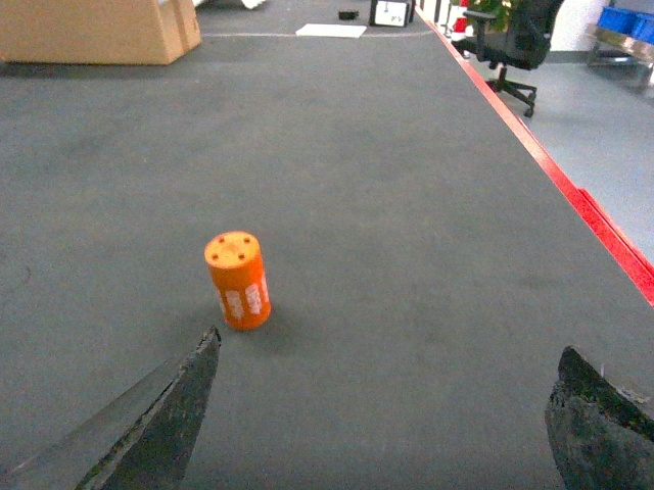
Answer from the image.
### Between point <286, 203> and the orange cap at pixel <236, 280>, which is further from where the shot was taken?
point <286, 203>

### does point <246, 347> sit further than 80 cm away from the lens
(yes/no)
No.

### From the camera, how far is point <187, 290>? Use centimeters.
About 42 cm from the camera.

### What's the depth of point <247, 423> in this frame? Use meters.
The camera is 0.31 m from point <247, 423>.

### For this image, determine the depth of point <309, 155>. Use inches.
It's about 26 in away.

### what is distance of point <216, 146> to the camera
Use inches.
27 in from the camera.

